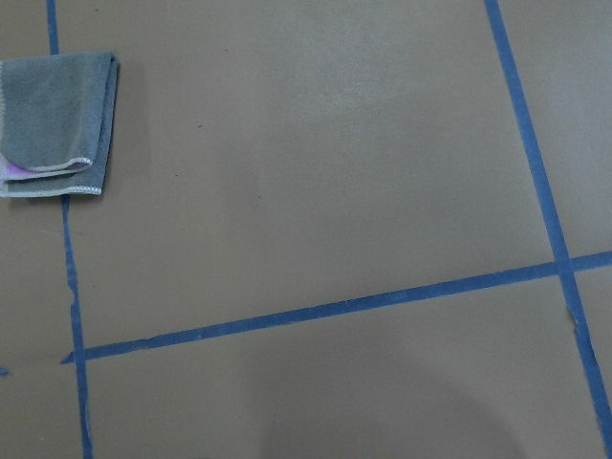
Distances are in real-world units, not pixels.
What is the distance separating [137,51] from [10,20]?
0.511ft

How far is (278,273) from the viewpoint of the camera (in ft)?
1.194

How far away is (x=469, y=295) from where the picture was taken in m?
0.334

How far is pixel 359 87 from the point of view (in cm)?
37.2

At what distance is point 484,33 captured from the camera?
1.174ft

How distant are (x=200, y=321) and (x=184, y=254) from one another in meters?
0.059

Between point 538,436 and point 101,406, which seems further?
point 101,406

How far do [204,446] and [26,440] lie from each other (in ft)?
0.548

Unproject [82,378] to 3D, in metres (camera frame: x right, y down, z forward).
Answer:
(-0.196, 0.131, 0.385)

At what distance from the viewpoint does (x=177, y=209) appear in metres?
0.389

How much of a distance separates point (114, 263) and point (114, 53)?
0.201 metres

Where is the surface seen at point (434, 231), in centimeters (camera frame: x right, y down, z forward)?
(9.9, 0.3, 34.5)

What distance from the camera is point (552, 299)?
32.3 cm

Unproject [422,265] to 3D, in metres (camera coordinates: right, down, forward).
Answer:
(0.089, 0.029, 0.344)

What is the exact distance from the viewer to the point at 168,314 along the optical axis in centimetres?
37.7

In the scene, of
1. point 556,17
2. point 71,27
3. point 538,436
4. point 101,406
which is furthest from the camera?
point 71,27

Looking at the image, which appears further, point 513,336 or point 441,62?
point 441,62

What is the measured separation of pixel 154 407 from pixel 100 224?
6.61 inches

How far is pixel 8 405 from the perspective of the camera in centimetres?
39.4

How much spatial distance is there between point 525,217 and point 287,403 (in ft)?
0.763

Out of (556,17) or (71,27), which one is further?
(71,27)

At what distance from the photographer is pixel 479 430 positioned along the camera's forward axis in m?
0.320

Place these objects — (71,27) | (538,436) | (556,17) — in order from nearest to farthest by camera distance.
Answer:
(538,436), (556,17), (71,27)
